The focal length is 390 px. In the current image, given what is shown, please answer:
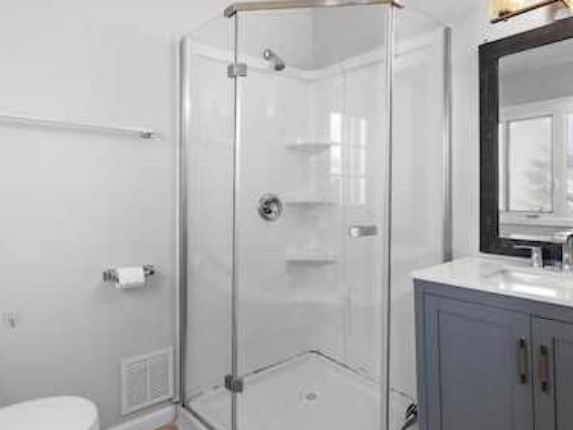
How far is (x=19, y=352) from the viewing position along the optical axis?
5.51 ft

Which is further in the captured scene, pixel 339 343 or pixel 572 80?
pixel 339 343

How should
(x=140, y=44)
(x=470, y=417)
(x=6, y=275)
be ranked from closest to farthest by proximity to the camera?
1. (x=470, y=417)
2. (x=6, y=275)
3. (x=140, y=44)

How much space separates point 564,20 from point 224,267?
177 cm

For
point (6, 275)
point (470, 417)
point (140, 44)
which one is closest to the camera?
point (470, 417)

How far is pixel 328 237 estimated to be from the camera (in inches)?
79.5

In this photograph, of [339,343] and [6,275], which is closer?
[6,275]

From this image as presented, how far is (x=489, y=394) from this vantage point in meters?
1.33

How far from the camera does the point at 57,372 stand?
70.0 inches

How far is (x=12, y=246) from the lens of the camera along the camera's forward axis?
1643 mm

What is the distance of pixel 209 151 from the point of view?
1.98 metres

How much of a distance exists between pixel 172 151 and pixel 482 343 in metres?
1.64

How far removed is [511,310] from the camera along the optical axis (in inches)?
49.5

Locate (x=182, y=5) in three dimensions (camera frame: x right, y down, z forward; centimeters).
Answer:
(-56, -113, 207)

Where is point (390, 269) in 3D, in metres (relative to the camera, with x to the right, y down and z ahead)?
(0.47, 0.24, 1.78)

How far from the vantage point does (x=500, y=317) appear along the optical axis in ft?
4.22

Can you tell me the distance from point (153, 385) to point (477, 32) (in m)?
2.32

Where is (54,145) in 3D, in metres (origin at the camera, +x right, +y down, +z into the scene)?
(-1.02, -0.31, 1.72)

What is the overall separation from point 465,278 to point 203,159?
1.32 m

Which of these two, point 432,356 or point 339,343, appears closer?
point 432,356

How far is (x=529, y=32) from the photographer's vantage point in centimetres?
160

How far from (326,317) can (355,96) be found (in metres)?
1.14

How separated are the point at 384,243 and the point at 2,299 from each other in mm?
1621
